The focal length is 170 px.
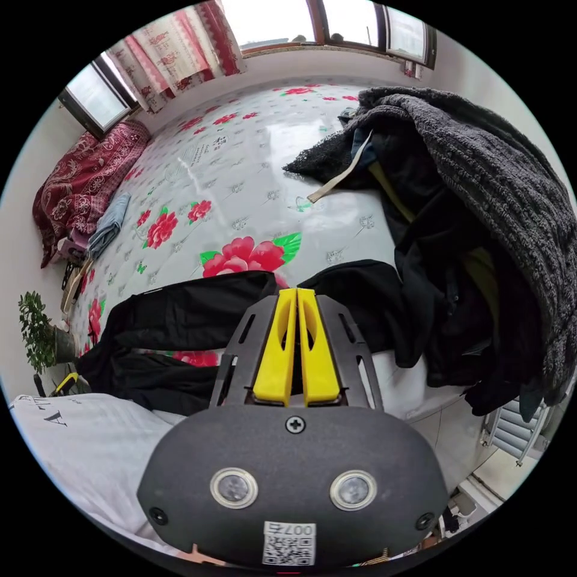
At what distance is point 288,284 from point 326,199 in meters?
0.228

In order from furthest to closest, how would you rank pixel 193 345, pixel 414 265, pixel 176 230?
pixel 176 230 > pixel 193 345 > pixel 414 265

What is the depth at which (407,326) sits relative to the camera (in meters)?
0.233

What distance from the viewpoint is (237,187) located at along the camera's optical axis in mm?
411

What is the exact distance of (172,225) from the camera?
16.75 inches

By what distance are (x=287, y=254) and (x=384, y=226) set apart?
0.225 m

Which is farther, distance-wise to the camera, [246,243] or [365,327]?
[246,243]

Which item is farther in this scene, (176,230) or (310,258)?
(176,230)

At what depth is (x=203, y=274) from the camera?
0.361 metres

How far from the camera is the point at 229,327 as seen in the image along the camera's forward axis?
32.3 centimetres

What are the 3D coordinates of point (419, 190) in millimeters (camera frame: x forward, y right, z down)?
(231, 252, -202)

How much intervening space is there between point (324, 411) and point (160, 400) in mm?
449

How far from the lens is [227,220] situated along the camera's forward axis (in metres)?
0.386

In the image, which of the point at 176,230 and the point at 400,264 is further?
the point at 176,230

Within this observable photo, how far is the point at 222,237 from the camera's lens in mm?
376

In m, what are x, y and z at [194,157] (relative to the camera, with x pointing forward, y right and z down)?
(0.512, -0.408, -0.589)

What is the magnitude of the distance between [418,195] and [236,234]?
40.1 centimetres

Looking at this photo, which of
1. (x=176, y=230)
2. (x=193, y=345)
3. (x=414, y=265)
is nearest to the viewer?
(x=414, y=265)

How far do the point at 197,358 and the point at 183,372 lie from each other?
4.5 cm

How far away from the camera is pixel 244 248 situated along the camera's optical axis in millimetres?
358

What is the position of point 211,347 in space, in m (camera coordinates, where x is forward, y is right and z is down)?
(0.319, -0.161, 0.106)

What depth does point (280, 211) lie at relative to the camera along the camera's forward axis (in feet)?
1.203

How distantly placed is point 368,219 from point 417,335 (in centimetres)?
26.0
